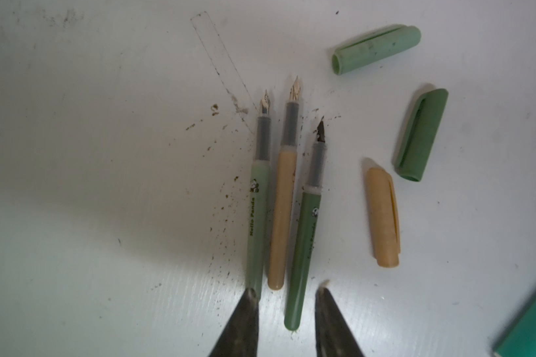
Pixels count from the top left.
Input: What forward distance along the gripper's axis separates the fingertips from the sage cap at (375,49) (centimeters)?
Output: Around 9.4 centimeters to go.
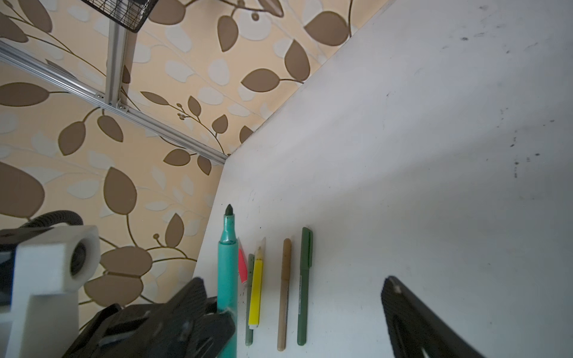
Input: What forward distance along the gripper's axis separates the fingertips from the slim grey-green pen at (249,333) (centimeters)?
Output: Around 12.3 centimeters to go.
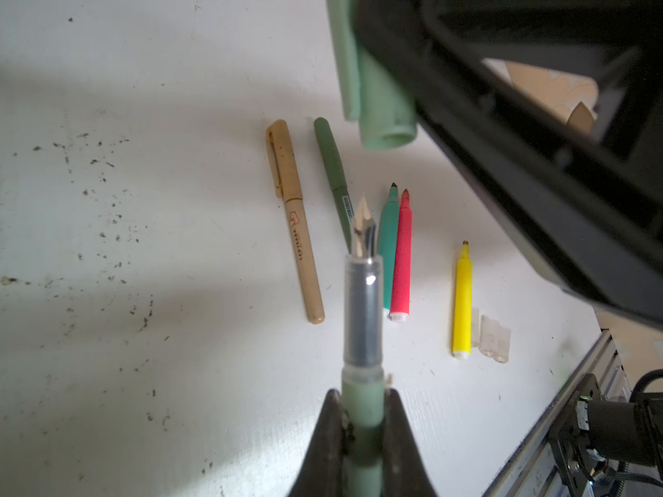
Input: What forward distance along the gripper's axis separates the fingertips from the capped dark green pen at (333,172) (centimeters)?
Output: Around 15.9 centimeters to go.
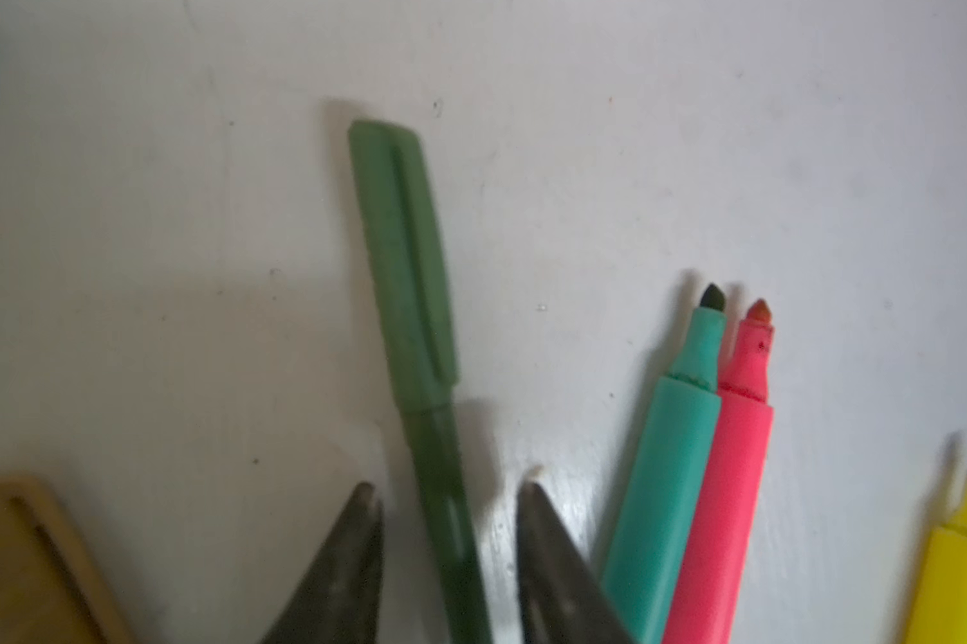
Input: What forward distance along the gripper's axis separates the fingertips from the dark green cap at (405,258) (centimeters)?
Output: Around 2.3 centimeters to go.
